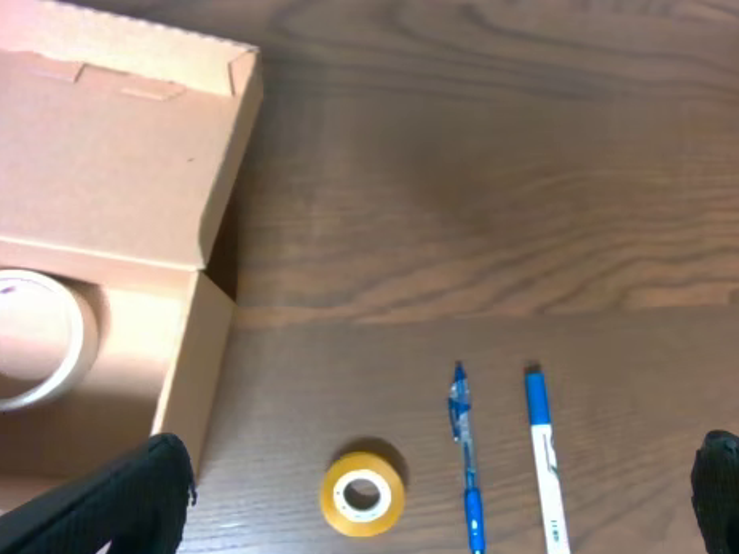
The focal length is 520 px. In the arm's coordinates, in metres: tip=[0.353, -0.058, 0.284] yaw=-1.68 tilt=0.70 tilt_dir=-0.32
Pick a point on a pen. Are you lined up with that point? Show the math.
Pen: pixel (458, 390)
Going straight down, the gripper lands at: (369, 434)
Offset right in the image ≈ 0.065 m
Offset up in the image ≈ 0.032 m
Image right, in the arm's axes = (cos(yaw), sin(yaw)) = (cos(-1.68), sin(-1.68)) = (-0.109, -0.994)
Image up, in the arm's axes = (-sin(yaw), cos(yaw)) = (0.994, -0.109)
Move = offset right × image right + offset up × image up = 0.065 × (-0.109, -0.994) + 0.032 × (0.994, -0.109) = (0.025, -0.068) m
New position = tip + move = (0.353, -0.058) + (0.025, -0.068) = (0.378, -0.126) m
Distance to move = √(0.025² + (-0.068)²) = 0.072 m
Lined up (within 0.02 m)? 0.072 ≥ 0.02, so no
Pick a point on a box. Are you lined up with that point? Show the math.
Box: pixel (96, 102)
Going straight down, the gripper lands at: (369, 434)
Offset right in the image ≈ -0.180 m
Offset up in the image ≈ 0.199 m
Image right, in the arm's axes = (cos(yaw), sin(yaw)) = (cos(-1.68), sin(-1.68)) = (-0.109, -0.994)
Image up, in the arm's axes = (-sin(yaw), cos(yaw)) = (0.994, -0.109)
Move = offset right × image right + offset up × image up = -0.180 × (-0.109, -0.994) + 0.199 × (0.994, -0.109) = (0.217, 0.157) m
New position = tip + move = (0.353, -0.058) + (0.217, 0.157) = (0.570, 0.099) m
Distance to move = √(0.217² + 0.157²) = 0.268 m
Lined up (within 0.02 m)? 0.268 ≥ 0.02, so no
